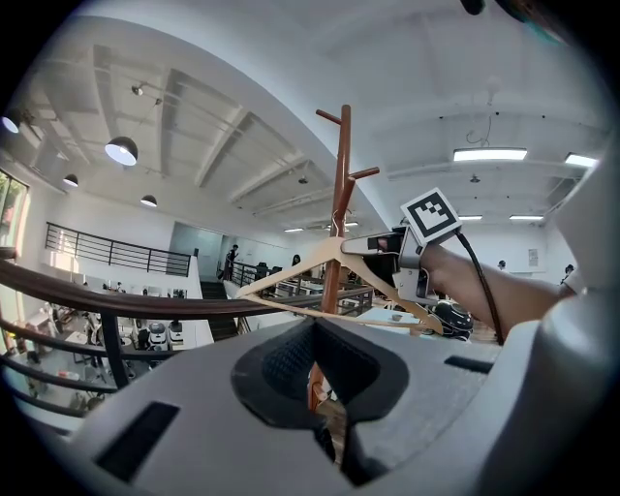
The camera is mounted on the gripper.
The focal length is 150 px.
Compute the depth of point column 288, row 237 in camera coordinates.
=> Approx. 844 cm
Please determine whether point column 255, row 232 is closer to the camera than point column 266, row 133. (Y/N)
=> N
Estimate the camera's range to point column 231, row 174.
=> Approx. 459 cm
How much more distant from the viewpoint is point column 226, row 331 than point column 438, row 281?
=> Approx. 418 cm
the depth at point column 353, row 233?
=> Approx. 668 cm
